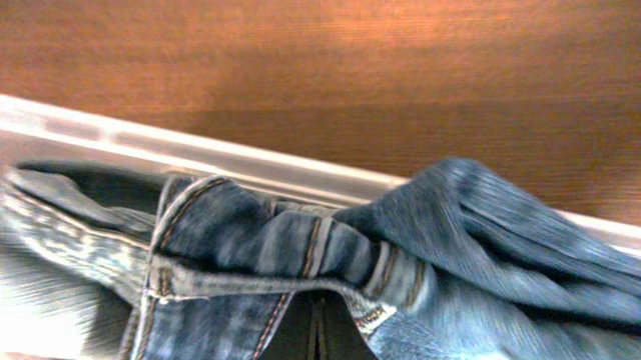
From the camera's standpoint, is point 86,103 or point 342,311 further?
point 86,103

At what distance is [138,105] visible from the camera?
226mm

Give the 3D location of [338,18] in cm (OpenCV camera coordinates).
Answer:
(1.1, -11.1, 22.1)

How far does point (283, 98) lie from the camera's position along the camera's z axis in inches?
8.78

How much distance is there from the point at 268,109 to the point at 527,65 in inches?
7.02

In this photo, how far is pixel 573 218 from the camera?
0.219 metres

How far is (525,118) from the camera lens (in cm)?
21.9

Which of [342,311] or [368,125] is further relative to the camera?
[368,125]

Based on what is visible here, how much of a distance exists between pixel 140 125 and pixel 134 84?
2.9cm

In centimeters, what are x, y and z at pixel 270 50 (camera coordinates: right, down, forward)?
(-3.5, -8.9, 22.3)

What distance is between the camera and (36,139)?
0.744ft

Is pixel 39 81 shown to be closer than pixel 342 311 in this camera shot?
No

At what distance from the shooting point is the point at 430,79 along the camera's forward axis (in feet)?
0.723

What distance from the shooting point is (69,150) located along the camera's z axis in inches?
8.88

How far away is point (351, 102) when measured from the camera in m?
0.222

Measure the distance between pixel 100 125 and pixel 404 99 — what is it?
0.695 ft

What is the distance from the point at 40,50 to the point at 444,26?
28.2cm
